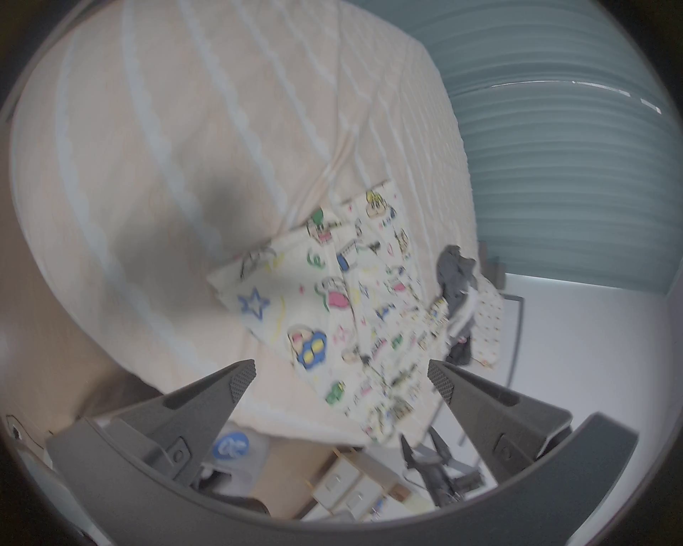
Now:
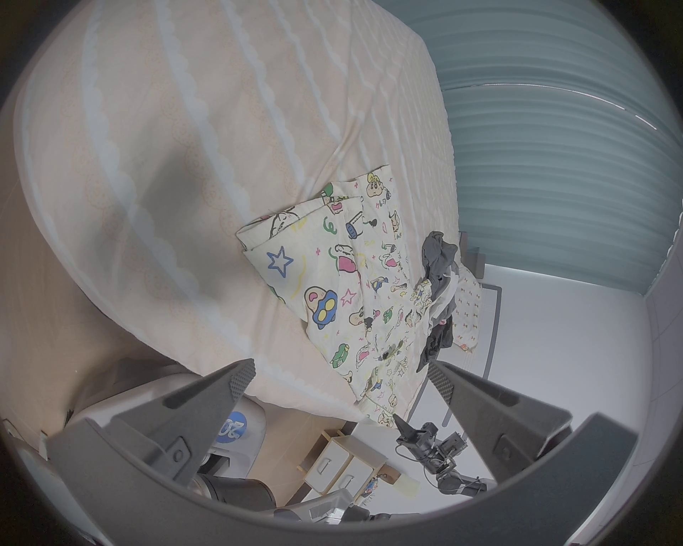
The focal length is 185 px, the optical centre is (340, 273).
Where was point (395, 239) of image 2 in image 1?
[403, 260]
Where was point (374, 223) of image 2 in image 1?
[376, 246]
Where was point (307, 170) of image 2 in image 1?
[289, 196]
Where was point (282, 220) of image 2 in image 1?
[254, 260]
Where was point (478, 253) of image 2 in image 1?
[498, 262]
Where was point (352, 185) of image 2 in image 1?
[345, 208]
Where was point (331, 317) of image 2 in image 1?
[320, 358]
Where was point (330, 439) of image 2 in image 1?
[340, 456]
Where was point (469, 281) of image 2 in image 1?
[490, 293]
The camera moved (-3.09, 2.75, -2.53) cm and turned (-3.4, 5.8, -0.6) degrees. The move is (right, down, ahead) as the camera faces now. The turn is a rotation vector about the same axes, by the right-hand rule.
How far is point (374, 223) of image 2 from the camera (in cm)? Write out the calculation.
Same point in image 1: (376, 246)
Lens distortion: small
Corrected for the turn = (376, 246) rotated by (3.4, -5.8, 0.6) degrees = (357, 235)
Shift in x = 357 − 374 = -17 px
Pixels from centre = 357 − 340 = 17 px
Depth = (focal length × move right − pixels from centre × move ahead) ÷ shift = (185 × (-3.09) − 17 × (-2.53)) ÷ (-17) = (-571.65 − (-43.01)) ÷ (-17) = -528.64 ÷ (-17) = 31.1 cm
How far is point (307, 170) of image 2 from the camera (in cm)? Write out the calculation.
Same point in image 1: (289, 196)
Lens distortion: too large to triangulate
Depth ≈ 19.2 cm
